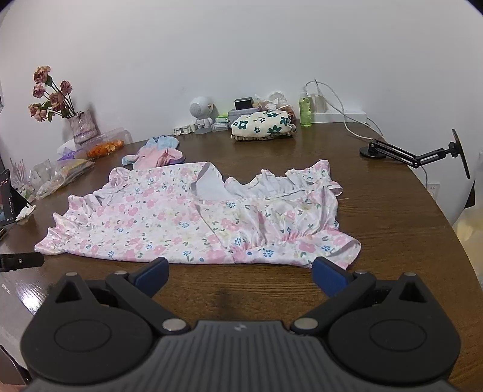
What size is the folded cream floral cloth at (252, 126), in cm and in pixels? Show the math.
Actual span ~ 15.4 cm
Opposite edges: (230, 129), (291, 123)
Span in pixels = sqrt((291 - 230)**2 + (129 - 123)**2) = 61 px
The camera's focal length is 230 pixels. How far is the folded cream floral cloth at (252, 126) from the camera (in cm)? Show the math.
Depth = focal length * actual span / span in pixels = 230 * 15.4 / 61 = 58.1 cm
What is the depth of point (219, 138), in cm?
64.7
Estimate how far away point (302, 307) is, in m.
0.177
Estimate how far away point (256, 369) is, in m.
0.041
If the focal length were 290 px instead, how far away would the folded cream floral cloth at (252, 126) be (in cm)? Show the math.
Depth = focal length * actual span / span in pixels = 290 * 15.4 / 61 = 73.2 cm
